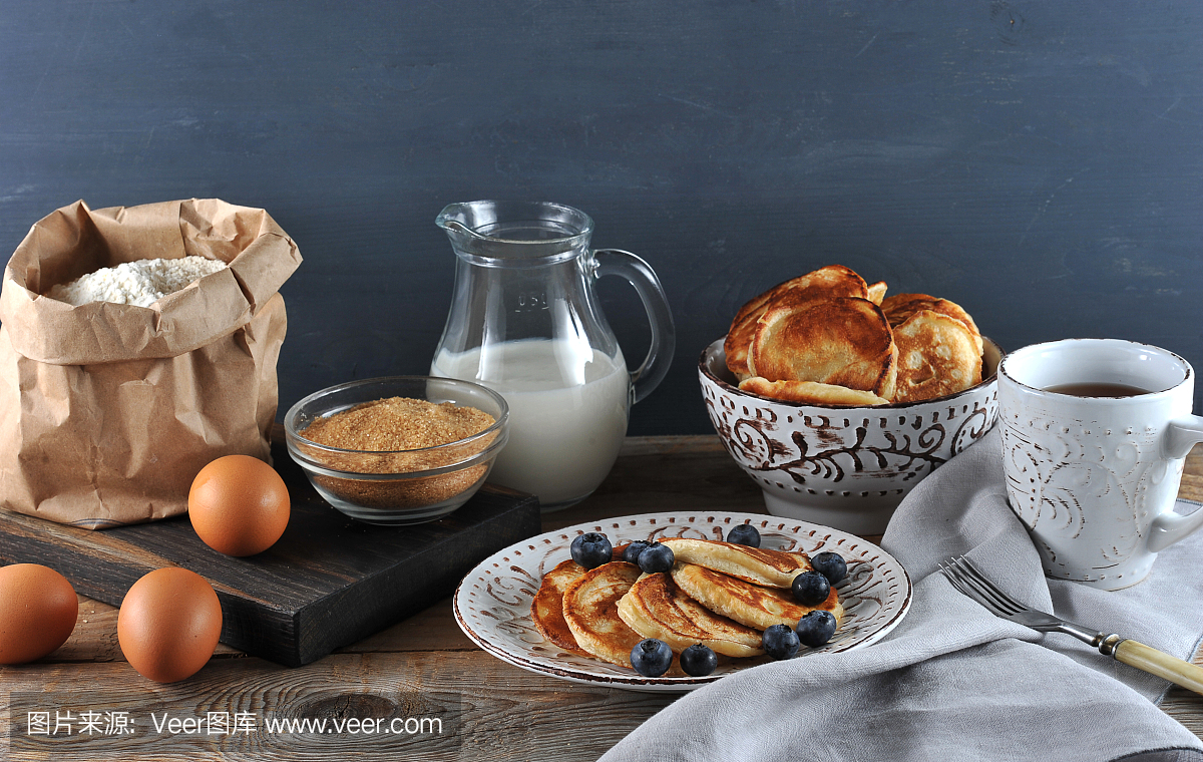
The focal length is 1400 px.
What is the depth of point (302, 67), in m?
0.815
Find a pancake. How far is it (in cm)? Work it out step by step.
Position in the image: (747, 599)
Edges: (673, 581), (841, 620)
Apparent size = sqrt((841 - 673)^2 + (620 - 581)^2) = 172 px
Actual size: about 7.4 cm
Depth = focal length * actual size / apparent size = 1400 * 7.4 / 172 = 60.2 cm
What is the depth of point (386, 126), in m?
0.826
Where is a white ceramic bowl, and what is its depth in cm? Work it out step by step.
Position in the image: (842, 444)
Edges: (724, 444), (988, 430)
Apparent size = sqrt((988 - 724)^2 + (444 - 430)^2) = 264 px
Actual size: about 13.3 cm
Depth = focal length * actual size / apparent size = 1400 * 13.3 / 264 = 70.5 cm
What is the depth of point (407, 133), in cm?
82.8
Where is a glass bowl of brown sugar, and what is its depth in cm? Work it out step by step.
Position in the image: (397, 445)
Edges: (289, 450), (505, 438)
Apparent size = sqrt((505 - 289)^2 + (450 - 438)^2) = 216 px
Actual size: about 10.7 cm
Depth = focal length * actual size / apparent size = 1400 * 10.7 / 216 = 69.4 cm
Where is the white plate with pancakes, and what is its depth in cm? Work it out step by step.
Position in the image: (540, 555)
Edges: (453, 606), (908, 577)
Apparent size = sqrt((908 - 453)^2 + (606 - 577)^2) = 456 px
Actual size: about 20.8 cm
Depth = focal length * actual size / apparent size = 1400 * 20.8 / 456 = 63.9 cm
